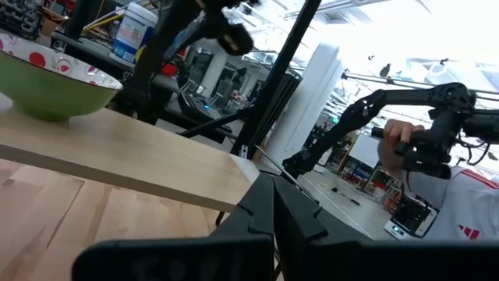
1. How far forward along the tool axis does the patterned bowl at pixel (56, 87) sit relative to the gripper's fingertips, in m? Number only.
0.157
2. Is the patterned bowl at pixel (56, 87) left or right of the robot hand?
left
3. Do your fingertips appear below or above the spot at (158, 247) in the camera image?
above
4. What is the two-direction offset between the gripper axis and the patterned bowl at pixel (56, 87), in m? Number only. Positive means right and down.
[-0.206, -0.023]
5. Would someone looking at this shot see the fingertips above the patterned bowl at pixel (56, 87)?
no
